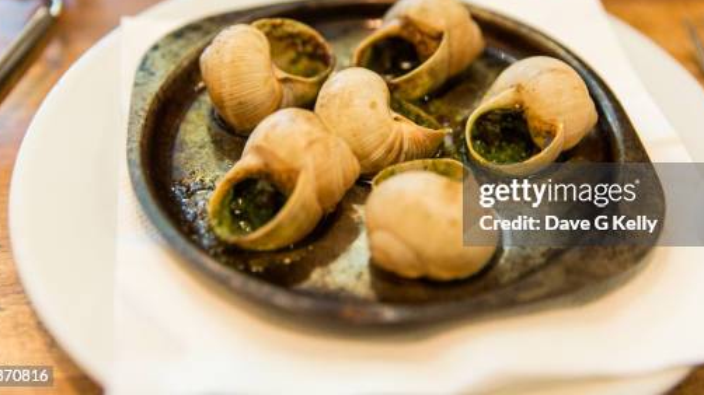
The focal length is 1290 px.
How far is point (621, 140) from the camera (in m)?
0.41
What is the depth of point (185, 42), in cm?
44.7
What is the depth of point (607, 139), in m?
0.42
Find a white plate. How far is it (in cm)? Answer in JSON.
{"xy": [94, 147], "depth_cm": 42.0}
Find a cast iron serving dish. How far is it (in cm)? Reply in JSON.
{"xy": [338, 241], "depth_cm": 38.9}
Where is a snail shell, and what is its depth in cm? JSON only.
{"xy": [288, 172], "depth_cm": 38.0}
